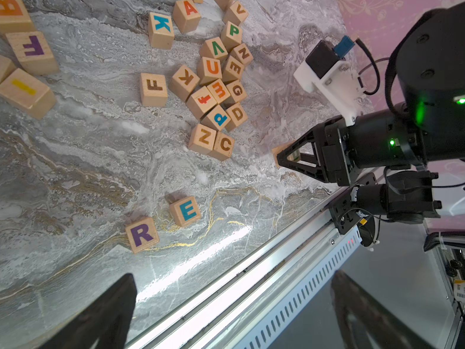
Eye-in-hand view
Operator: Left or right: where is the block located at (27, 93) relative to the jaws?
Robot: left
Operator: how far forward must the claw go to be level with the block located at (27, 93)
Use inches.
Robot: 5.7 inches
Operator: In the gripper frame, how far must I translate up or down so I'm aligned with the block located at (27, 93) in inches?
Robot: up: 2.4 inches
